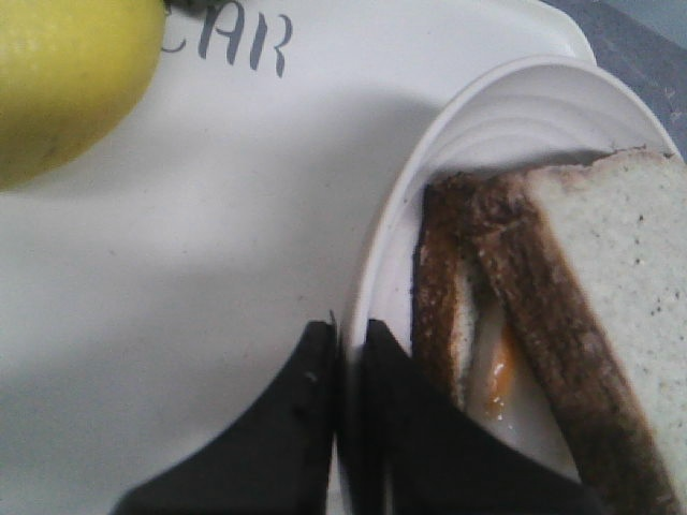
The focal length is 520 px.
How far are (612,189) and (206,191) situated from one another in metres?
0.14

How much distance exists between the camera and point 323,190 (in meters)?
0.23

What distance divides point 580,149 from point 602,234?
2.16 inches

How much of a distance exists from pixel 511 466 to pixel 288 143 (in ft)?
0.57

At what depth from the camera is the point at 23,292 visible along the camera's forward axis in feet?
0.50

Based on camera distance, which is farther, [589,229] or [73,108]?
[589,229]

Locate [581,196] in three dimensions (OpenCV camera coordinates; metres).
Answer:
(0.073, -0.011, 0.162)

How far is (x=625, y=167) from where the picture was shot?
0.18 meters

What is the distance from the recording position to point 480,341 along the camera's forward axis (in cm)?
15.8

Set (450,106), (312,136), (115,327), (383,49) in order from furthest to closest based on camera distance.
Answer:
1. (383,49)
2. (312,136)
3. (115,327)
4. (450,106)

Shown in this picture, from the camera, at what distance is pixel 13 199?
0.16 m

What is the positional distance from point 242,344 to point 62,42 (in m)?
0.11

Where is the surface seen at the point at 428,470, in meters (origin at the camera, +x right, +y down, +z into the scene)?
(0.011, 0.030, 0.066)

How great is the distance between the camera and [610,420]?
0.14 metres

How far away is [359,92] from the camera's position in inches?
9.93

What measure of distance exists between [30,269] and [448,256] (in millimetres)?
124

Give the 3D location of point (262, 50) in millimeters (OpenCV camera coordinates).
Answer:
(-35, -77, 224)

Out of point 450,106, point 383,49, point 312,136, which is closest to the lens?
point 450,106

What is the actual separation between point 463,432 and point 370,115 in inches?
7.75

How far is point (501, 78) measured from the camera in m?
0.16

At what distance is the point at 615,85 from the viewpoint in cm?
18.4

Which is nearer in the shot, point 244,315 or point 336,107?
point 244,315

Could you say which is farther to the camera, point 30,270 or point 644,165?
point 644,165
